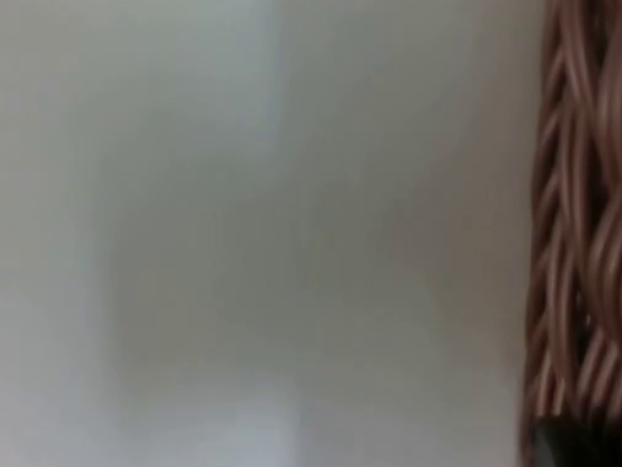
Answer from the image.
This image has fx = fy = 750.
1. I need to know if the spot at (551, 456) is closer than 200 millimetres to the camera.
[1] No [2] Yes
2
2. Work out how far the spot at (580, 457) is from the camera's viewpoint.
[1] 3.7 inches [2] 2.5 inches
1
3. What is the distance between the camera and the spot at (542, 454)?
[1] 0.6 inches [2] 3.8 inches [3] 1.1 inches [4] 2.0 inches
2
